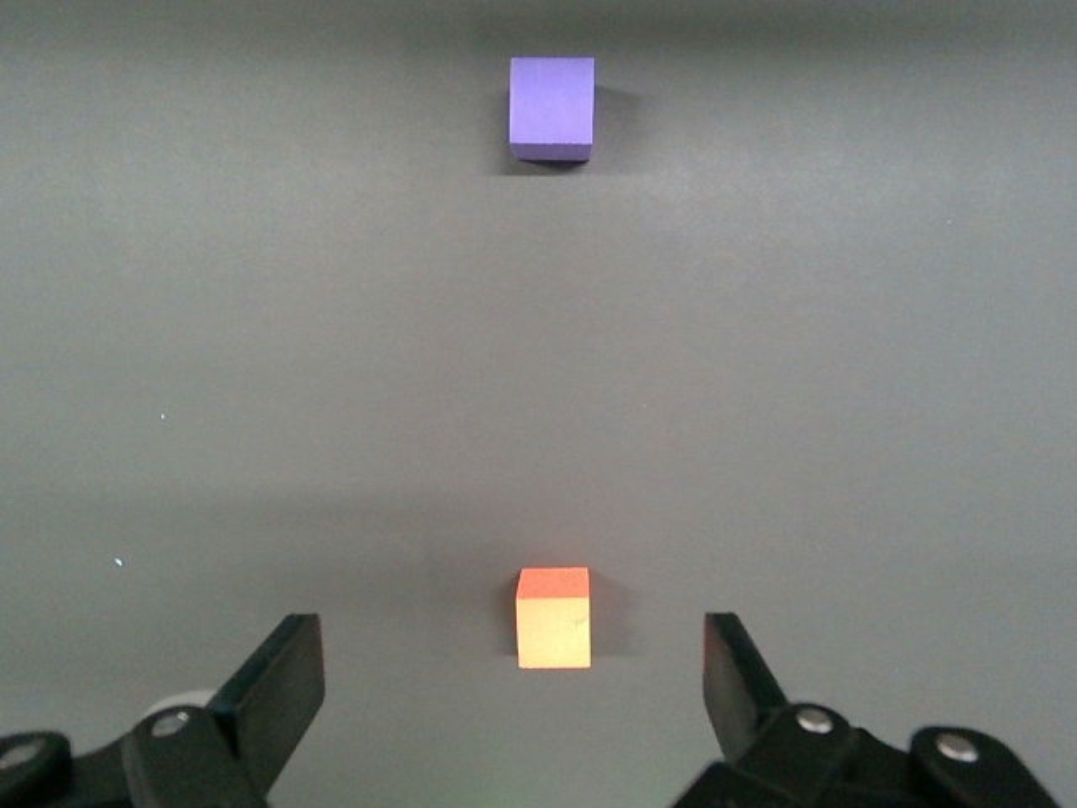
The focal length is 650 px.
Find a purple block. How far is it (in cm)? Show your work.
Pixel: (551, 91)
Opposite edges: (510, 109), (593, 109)
Size in pixels = 593 - 510 = 83 px
Physical size ≈ 6.1 cm
Distance = focal length × physical size / size in pixels = 650 × 6.1 / 83 = 47.8 cm
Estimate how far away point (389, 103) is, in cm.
53.3
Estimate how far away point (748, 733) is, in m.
0.119
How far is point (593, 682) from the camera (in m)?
0.604
